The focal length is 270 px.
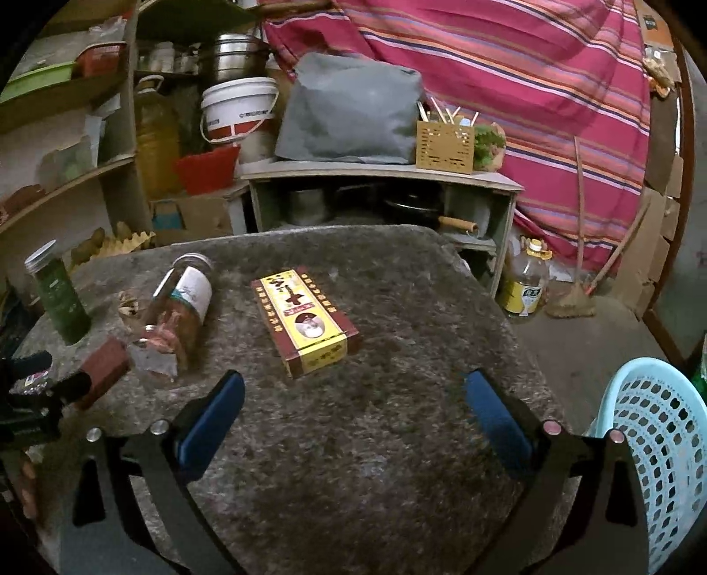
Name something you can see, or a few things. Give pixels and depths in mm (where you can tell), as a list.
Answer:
- tipped jar [181, 310]: 197 mm
- booklet [105, 366]
- low cabinet [380, 193]: 768 mm
- light blue perforated basket [663, 451]
- yellow-and-red box [304, 320]: 214 mm
- white bucket [237, 115]: 727 mm

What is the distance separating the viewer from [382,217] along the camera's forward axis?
833 millimetres

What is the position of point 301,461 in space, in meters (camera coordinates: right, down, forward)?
(-0.032, 0.101, 0.136)

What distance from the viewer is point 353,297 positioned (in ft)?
0.88

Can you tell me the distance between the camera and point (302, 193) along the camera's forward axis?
794 mm

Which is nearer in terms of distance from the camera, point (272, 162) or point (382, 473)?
point (382, 473)

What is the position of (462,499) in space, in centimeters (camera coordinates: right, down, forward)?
(5.9, 11.5, 10.8)

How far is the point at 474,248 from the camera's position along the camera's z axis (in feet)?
2.37

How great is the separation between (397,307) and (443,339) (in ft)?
0.19

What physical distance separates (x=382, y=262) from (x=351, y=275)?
0.144ft

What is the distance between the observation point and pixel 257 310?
10.18 inches

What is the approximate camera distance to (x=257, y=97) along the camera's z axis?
72.6 cm

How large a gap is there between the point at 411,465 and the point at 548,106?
126.2cm

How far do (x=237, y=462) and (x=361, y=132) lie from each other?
2.512 ft

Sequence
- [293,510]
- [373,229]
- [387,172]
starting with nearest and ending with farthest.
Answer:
[293,510]
[373,229]
[387,172]

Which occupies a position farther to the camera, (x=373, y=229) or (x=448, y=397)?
(x=373, y=229)

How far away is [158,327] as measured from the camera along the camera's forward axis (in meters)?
0.17

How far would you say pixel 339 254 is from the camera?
34.2cm
